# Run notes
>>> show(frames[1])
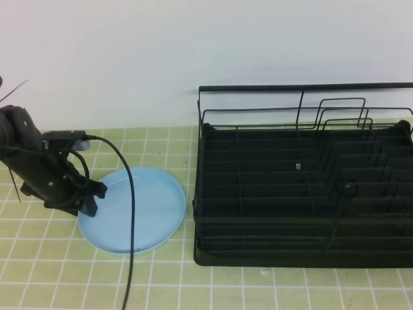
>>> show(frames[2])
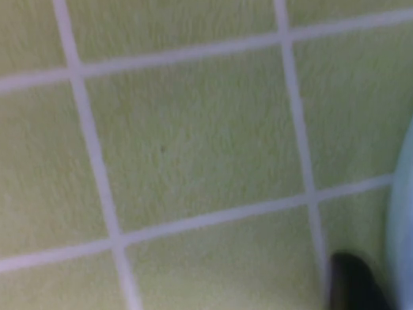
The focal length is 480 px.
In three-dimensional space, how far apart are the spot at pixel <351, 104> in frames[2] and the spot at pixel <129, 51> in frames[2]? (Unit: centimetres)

It comes to 5.9 cm.

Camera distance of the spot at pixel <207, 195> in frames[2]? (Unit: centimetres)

12.3 cm, roughly.

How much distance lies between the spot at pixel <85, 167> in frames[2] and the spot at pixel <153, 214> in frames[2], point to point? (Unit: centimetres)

roughly 2.0 cm

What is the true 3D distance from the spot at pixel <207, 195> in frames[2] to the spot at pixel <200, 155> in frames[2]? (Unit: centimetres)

Close to 1.0 cm.

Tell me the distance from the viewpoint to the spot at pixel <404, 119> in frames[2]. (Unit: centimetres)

About 13.2 cm from the camera.

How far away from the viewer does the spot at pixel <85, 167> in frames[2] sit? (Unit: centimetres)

Close to 11.8 cm.

